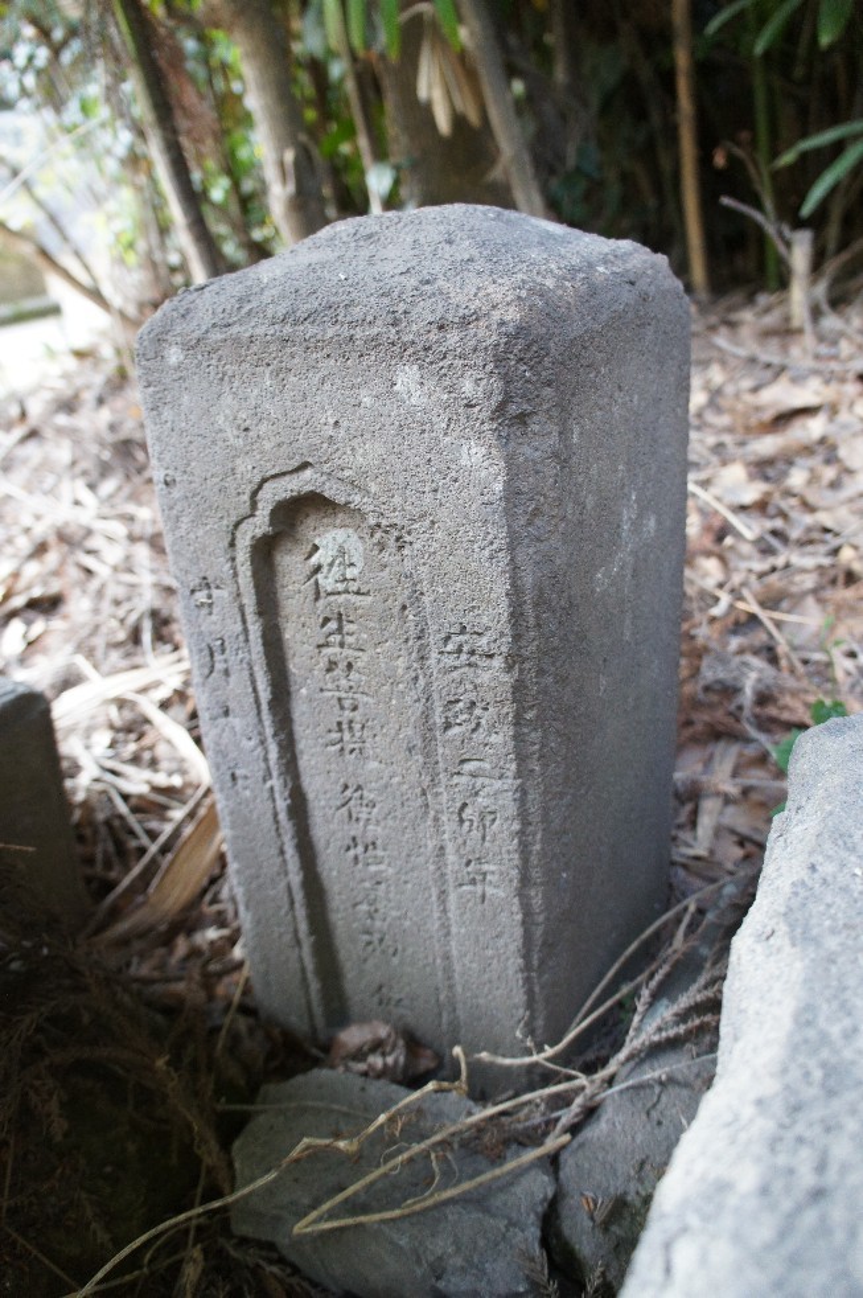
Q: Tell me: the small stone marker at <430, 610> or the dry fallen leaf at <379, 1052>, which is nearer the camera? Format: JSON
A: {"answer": "small stone marker"}
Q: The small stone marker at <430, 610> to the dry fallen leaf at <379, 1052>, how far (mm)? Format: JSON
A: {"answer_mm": 361}
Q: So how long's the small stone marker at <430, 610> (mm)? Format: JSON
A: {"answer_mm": 521}
